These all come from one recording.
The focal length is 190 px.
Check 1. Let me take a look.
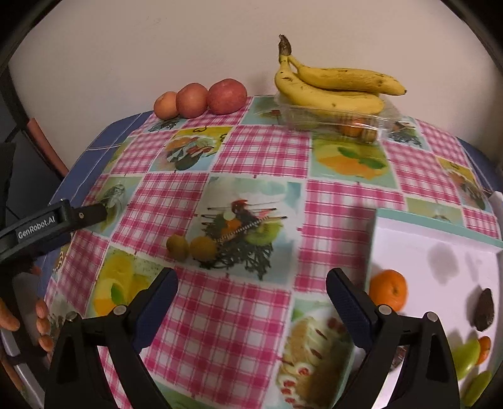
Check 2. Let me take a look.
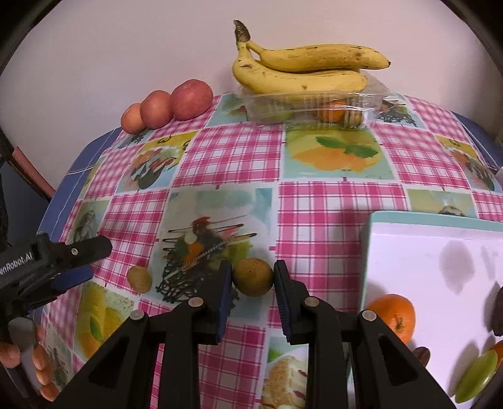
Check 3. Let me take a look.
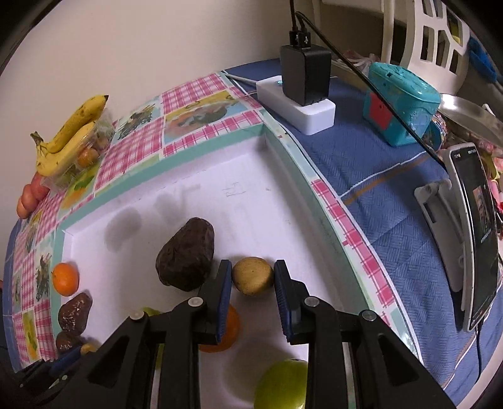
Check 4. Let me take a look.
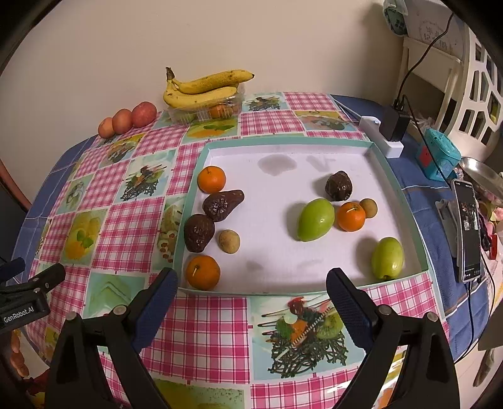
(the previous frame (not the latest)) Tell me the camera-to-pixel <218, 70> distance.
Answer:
Approximately 34.1 cm
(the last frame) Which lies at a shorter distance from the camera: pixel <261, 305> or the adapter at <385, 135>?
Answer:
Pixel <261, 305>
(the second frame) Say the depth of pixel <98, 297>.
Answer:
Approximately 16.0 cm
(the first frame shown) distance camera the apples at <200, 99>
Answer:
Approximately 32.8 cm
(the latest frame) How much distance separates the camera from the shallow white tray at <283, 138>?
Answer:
Approximately 28.9 cm
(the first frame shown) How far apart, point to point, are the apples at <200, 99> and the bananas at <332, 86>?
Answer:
Approximately 25.0 cm
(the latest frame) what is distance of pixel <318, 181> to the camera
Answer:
Approximately 26.6 cm
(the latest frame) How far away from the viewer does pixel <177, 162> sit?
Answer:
Approximately 32.6 cm
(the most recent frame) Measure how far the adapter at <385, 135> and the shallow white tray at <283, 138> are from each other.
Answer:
Approximately 21.5 cm
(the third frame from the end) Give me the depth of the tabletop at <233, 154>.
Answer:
Approximately 21.2 cm
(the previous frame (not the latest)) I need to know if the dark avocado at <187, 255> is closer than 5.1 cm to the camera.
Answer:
No
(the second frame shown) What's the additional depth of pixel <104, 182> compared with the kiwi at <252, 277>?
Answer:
Approximately 16.2 cm
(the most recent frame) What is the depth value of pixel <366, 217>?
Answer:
Approximately 21.9 cm
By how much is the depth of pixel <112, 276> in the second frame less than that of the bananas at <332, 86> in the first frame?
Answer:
4.8 cm
